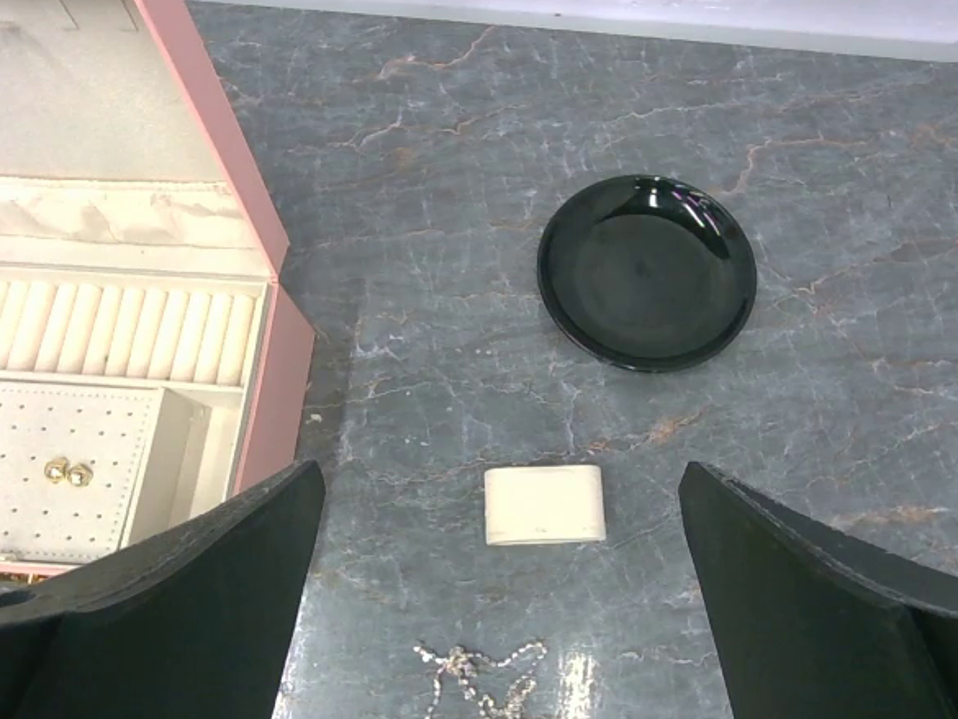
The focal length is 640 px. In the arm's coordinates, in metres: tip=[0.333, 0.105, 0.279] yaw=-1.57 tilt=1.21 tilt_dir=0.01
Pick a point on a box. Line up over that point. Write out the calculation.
Box: pixel (138, 243)
Going straight down, the gripper lands at: (513, 562)
Error right in the image ≈ -0.213 m
Error up in the image ≈ 0.171 m
Image right, in the arm's axes = (cos(yaw), sin(yaw)) = (cos(-1.57), sin(-1.57)) = (0.001, -1.000)
Image up, in the arm's axes = (-sin(yaw), cos(yaw)) = (1.000, 0.001)
Move = error right × image right + error up × image up = -0.213 × (0.001, -1.000) + 0.171 × (1.000, 0.001) = (0.171, 0.213) m
Goal = tip + move = (0.333, 0.105) + (0.171, 0.213) = (0.504, 0.318) m
Distance to move = √(0.171² + 0.213²) = 0.273 m
Lined up before the move (within 0.02 m)? 0.273 ≥ 0.02, so no
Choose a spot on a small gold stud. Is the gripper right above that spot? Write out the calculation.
Small gold stud: pixel (58, 465)
Going straight down, the gripper lands at: (513, 562)
Error right in the image ≈ -0.242 m
Error up in the image ≈ 0.045 m
Image right, in the arm's axes = (cos(yaw), sin(yaw)) = (cos(-1.57), sin(-1.57)) = (0.001, -1.000)
Image up, in the arm's axes = (-sin(yaw), cos(yaw)) = (1.000, 0.001)
Move = error right × image right + error up × image up = -0.242 × (0.001, -1.000) + 0.045 × (1.000, 0.001) = (0.045, 0.242) m
Goal = tip + move = (0.333, 0.105) + (0.045, 0.242) = (0.378, 0.347) m
Distance to move = √(0.045² + 0.242²) = 0.246 m
Lined up (within 0.02 m)? 0.246 ≥ 0.02, so no
